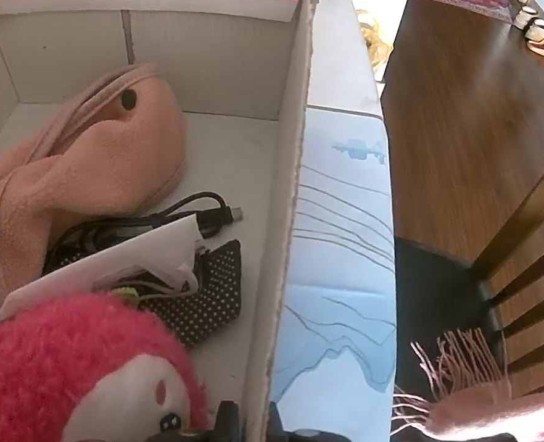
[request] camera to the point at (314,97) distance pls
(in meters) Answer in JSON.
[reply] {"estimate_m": 0.338}
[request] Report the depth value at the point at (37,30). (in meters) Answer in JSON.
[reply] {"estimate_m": 0.258}
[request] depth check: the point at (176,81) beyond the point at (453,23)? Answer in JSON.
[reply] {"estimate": false}
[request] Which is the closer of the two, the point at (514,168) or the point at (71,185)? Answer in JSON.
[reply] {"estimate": "point at (71,185)"}
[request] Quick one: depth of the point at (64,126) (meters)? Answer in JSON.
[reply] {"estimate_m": 0.236}
